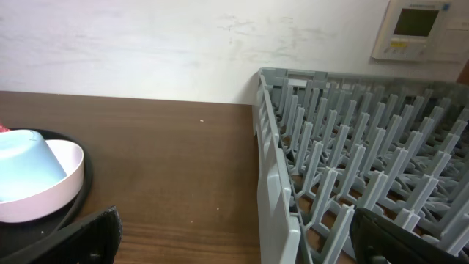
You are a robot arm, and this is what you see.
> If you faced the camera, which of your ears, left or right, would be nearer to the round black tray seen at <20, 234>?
right
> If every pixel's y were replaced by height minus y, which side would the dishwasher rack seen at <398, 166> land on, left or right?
right
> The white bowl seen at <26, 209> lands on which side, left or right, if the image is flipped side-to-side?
right
